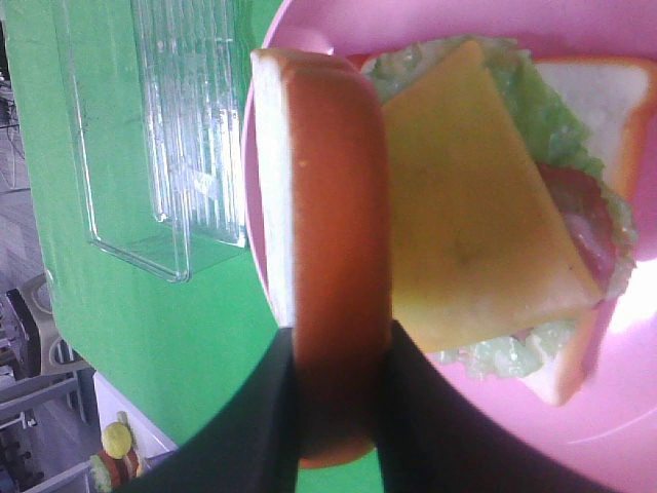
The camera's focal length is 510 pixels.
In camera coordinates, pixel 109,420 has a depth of 127.7 centimetres.
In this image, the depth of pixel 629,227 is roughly 13.8 centimetres.
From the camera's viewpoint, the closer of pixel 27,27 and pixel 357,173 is pixel 357,173.
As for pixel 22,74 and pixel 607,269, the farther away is pixel 22,74.
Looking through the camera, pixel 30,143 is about 57.2 centimetres away.
